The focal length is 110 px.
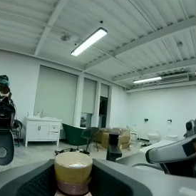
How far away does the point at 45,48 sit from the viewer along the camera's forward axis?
277.5 centimetres

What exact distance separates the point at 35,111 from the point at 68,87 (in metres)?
1.44

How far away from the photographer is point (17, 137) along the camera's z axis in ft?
7.03

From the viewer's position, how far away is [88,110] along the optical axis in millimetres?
4302

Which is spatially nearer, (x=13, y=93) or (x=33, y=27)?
(x=33, y=27)

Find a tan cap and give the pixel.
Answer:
(74, 172)

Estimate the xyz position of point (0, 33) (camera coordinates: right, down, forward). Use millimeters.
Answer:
(-2265, -1739, 1786)

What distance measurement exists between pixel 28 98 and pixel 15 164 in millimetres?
1973

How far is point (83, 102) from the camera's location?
4169 mm

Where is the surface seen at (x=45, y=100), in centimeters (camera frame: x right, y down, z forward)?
(-164.5, 4.3, 310.5)

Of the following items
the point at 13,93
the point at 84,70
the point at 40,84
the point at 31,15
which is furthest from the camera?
the point at 84,70

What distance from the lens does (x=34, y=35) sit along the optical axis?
2.17 m

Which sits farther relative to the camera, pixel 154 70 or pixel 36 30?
pixel 154 70

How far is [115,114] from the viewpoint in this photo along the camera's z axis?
16.443 ft

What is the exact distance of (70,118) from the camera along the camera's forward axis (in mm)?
3680

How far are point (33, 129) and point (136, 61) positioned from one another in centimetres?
366.9

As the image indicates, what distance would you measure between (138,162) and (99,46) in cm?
287.6

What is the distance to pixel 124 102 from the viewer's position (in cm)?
556.3
